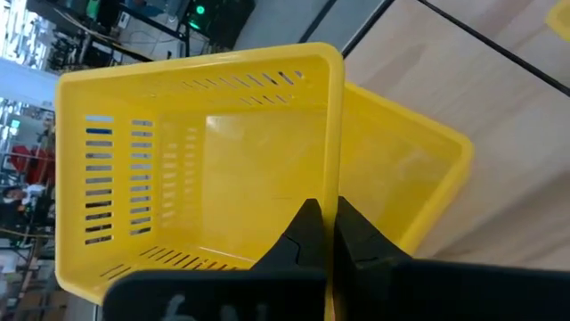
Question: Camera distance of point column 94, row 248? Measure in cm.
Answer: 16.4 cm

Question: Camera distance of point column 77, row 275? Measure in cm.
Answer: 15.2 cm

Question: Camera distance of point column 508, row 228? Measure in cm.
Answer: 20.6 cm

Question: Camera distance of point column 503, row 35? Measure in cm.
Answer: 23.3 cm

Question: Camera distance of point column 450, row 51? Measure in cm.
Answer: 23.4 cm

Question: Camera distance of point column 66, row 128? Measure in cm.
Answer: 15.1 cm

